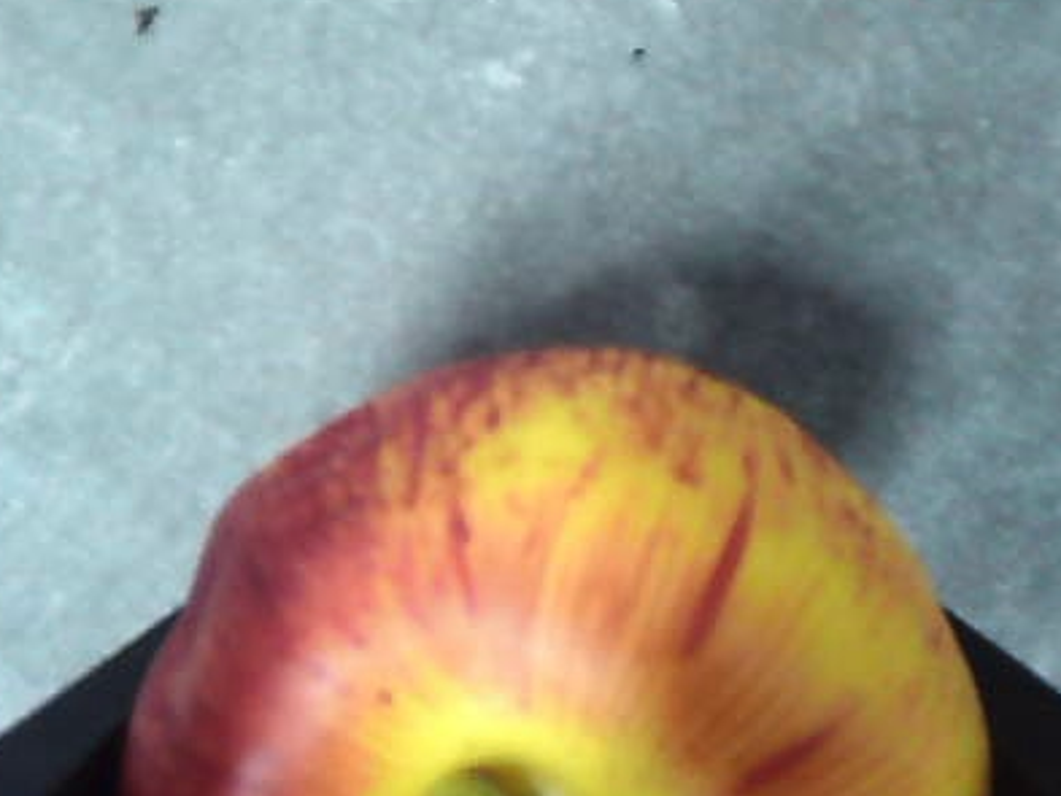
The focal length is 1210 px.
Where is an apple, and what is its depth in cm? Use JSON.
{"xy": [549, 697], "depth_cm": 7.7}
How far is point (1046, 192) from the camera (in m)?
0.136
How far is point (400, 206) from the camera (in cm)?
14.1
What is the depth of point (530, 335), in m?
0.141
